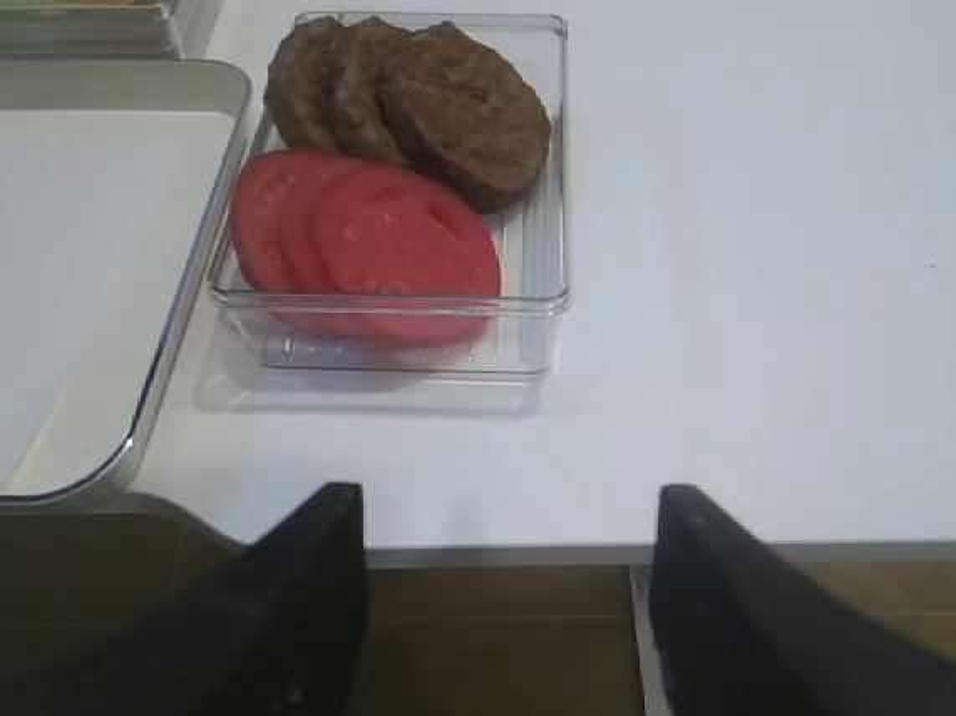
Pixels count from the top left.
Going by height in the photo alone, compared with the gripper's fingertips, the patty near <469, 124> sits higher.
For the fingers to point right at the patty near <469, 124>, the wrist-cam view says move up.
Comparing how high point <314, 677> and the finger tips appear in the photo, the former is lower.
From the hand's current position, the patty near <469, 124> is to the left.
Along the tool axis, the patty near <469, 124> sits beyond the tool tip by 0.265 m.
